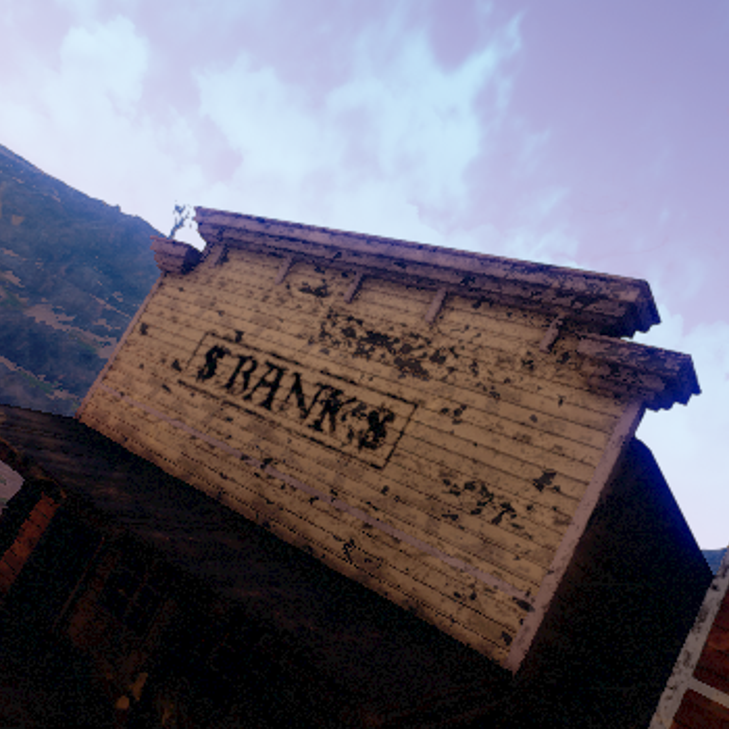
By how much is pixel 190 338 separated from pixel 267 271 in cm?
187

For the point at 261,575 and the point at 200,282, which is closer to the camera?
the point at 261,575

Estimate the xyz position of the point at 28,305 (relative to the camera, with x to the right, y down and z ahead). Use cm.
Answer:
(-2295, -363, 4978)

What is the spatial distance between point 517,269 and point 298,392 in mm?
3801

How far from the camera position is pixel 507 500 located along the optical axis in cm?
767

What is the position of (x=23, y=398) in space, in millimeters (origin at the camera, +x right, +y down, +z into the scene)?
(-18716, 2237, 39294)

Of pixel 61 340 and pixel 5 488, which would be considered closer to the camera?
pixel 5 488

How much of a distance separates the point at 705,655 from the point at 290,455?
20.2ft

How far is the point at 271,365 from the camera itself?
436 inches

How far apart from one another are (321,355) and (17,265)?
50528mm

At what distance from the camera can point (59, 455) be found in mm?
9969

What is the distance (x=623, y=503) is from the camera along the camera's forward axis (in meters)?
7.78

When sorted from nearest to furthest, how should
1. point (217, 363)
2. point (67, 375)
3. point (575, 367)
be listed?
point (575, 367) < point (217, 363) < point (67, 375)

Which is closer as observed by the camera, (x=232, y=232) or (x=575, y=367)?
(x=575, y=367)

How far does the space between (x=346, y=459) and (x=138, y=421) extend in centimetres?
479

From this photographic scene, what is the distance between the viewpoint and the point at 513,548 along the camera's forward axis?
7.33m

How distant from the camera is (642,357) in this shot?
7.29 metres

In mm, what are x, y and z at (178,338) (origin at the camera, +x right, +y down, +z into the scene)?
(-3359, -379, 12837)

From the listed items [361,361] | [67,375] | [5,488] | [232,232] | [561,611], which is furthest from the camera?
[67,375]

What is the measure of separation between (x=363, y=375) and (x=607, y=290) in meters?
3.67

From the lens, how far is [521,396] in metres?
8.26

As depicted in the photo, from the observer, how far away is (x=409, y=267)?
10145 mm

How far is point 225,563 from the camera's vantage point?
7.36 m
